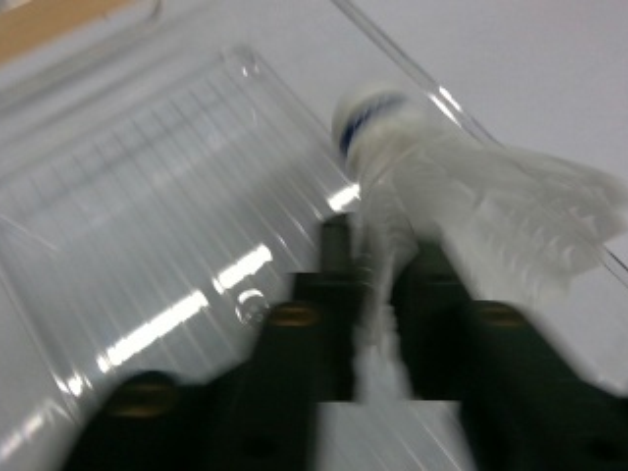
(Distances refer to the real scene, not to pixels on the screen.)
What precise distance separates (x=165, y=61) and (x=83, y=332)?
13.9cm

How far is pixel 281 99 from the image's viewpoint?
0.701ft

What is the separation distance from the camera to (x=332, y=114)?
0.21 metres

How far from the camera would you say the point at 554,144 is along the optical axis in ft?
0.66

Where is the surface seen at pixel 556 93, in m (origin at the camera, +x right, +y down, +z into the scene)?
(0.125, -0.073, 0.213)

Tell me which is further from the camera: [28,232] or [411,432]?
[28,232]

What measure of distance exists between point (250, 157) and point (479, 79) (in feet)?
0.41

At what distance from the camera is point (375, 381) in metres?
0.17

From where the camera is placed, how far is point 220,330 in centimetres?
17.5

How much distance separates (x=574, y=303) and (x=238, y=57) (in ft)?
0.65

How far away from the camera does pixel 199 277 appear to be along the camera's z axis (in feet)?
0.60

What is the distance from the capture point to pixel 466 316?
7.3 cm

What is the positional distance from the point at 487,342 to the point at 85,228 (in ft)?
0.59

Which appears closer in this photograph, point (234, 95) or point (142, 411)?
point (142, 411)

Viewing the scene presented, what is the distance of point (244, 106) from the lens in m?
0.21

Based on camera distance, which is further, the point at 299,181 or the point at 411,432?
the point at 299,181

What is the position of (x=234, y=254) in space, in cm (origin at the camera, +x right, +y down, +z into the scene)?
(-3.4, 0.8, 18.6)

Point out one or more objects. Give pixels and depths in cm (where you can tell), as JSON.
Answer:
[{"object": "white shuttlecock", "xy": [466, 197]}, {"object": "clear plastic tray", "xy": [114, 224]}, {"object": "white table sheet", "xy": [605, 89], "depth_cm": 21.3}]
